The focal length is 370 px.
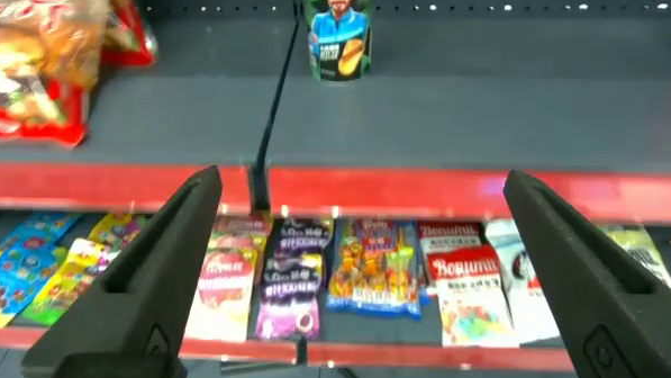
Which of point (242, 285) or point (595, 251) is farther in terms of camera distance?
point (242, 285)

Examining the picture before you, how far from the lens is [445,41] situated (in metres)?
0.455

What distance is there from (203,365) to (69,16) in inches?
33.30

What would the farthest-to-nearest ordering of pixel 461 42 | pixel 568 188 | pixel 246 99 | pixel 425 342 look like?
pixel 425 342 → pixel 461 42 → pixel 246 99 → pixel 568 188

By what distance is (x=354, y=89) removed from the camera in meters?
0.382

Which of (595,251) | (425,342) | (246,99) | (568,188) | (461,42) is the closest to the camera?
(595,251)

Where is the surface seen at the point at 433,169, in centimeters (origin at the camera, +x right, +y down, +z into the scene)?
(7.9, -1.5, 29.7)

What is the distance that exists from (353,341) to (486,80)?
44.4 cm

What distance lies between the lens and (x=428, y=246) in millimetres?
694

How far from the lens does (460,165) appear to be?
298mm

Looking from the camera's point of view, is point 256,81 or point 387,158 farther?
point 256,81

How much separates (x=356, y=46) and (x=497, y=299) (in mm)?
485

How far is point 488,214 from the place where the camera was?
0.993ft

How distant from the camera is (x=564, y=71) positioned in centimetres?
40.1

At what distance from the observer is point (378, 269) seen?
0.656 m

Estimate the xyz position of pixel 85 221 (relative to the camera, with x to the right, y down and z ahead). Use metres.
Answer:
(-0.538, 0.070, 0.793)

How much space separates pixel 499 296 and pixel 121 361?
25.89 inches

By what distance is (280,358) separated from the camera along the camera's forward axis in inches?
24.40

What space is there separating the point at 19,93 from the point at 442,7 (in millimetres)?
475

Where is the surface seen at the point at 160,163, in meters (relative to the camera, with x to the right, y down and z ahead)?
(-0.148, -0.021, 0.312)

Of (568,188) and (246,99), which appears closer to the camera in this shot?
(568,188)

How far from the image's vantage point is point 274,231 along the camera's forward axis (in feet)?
2.456
